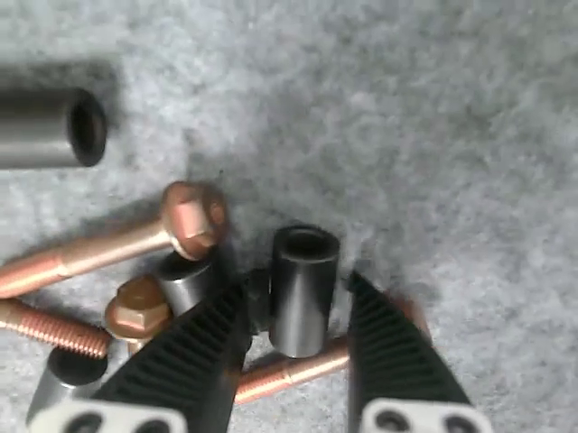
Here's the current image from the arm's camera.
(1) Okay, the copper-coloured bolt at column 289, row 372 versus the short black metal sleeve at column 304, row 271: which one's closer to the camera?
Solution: The short black metal sleeve.
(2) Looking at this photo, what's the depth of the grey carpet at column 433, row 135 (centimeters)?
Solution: Approximately 10.4 centimeters.
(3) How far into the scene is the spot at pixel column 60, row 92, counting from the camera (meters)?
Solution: Approximately 0.089 meters.
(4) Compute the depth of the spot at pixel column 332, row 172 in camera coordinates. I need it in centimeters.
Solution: Approximately 10.9 centimeters.
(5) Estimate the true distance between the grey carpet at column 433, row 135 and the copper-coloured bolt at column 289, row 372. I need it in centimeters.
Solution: Approximately 8.7 centimeters.
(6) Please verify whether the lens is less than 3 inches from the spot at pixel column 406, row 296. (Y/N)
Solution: N.
